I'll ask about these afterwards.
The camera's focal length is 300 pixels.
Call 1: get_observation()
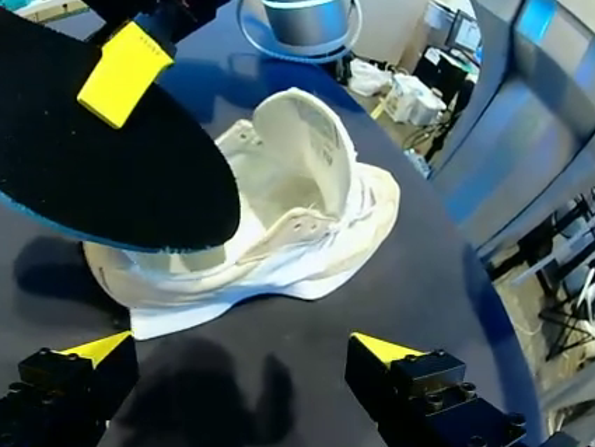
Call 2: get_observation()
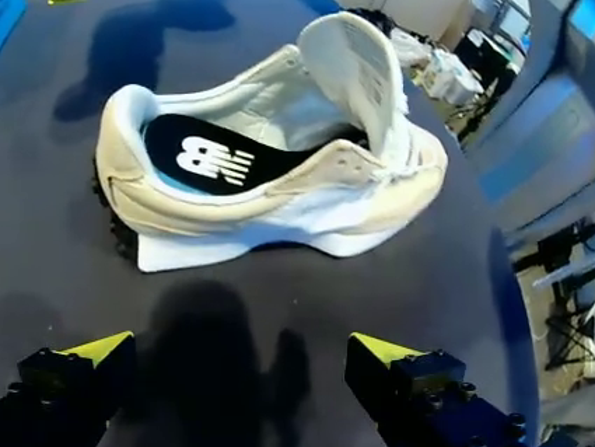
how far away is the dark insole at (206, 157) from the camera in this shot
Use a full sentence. Measured from the camera, the dark insole at (206, 157) is 15.7 cm away.
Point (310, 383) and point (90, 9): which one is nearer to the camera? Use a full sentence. Of point (310, 383) and point (90, 9), nearest the camera position is point (310, 383).
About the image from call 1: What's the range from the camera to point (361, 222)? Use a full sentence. Judging by eye, point (361, 222) is 25.2 cm from the camera.
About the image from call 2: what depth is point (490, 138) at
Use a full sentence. The distance between the camera and point (490, 138) comes out to 60.4 cm.
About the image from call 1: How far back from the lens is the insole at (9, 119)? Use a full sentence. The insole at (9, 119) has a depth from the camera of 4.9 cm.
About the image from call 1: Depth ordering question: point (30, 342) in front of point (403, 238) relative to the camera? Yep
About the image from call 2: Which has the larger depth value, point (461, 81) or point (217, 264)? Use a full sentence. When point (461, 81) and point (217, 264) are compared by camera distance, the farther is point (461, 81).
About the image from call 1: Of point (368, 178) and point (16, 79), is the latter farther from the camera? Nope
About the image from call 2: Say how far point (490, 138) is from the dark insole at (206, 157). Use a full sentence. Taking depth into account, point (490, 138) and the dark insole at (206, 157) are 72.4 cm apart.
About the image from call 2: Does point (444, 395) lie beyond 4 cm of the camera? Yep
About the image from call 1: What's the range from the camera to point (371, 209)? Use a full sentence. The distance between the lens and point (371, 209) is 25.3 cm.
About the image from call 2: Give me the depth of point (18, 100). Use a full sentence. The depth of point (18, 100) is 20.9 cm.
